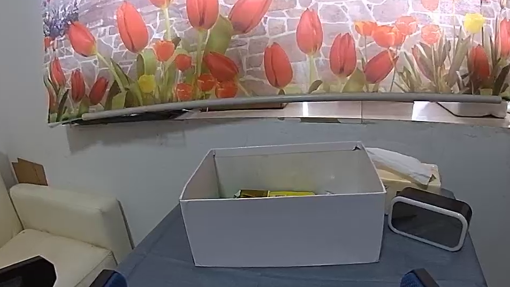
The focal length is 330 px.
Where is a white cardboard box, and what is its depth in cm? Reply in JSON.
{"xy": [339, 227], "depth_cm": 44.4}
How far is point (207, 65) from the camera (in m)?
0.729
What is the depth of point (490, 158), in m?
0.638
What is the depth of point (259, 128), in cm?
79.1
